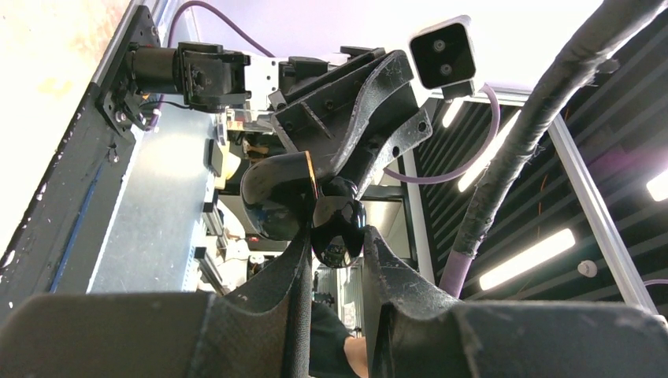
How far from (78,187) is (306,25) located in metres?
0.568

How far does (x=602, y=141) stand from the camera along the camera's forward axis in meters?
2.184

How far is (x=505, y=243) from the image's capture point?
300.8cm

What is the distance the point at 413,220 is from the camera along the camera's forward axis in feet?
14.754

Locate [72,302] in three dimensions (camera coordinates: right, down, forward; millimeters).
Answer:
(-26, 11, 33)

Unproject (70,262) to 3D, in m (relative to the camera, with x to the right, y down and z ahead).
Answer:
(-0.282, 0.077, 0.353)

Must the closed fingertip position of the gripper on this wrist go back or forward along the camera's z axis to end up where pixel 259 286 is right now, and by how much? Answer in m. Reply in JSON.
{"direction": "back", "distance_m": 0.066}

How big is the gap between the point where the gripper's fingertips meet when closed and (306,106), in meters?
0.102

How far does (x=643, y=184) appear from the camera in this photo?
1905mm

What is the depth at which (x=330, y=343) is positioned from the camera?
1.190 meters

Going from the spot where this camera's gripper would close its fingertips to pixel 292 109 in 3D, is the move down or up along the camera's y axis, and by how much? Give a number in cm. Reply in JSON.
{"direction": "up", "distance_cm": 7.0}

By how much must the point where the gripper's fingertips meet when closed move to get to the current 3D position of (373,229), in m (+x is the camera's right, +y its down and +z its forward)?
(0.014, -0.002, -0.007)

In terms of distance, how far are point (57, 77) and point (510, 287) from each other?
3253 millimetres

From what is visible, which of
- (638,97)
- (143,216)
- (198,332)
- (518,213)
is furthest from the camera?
(518,213)

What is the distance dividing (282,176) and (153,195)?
513 mm

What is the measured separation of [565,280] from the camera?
2.371 m

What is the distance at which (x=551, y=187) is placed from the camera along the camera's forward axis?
2525 mm

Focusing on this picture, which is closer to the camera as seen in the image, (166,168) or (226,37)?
(166,168)

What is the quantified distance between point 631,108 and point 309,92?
2535mm

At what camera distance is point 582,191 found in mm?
831

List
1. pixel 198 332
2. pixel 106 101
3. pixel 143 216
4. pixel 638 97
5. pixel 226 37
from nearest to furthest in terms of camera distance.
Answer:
pixel 198 332 < pixel 106 101 < pixel 143 216 < pixel 226 37 < pixel 638 97

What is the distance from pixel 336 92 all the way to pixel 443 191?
4171 mm

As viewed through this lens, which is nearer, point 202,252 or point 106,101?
point 106,101

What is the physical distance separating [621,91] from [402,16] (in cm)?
208.9

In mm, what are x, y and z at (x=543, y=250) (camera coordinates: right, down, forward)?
(1472, 439, 2433)

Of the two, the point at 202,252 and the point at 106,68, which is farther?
the point at 202,252

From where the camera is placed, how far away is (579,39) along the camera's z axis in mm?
78
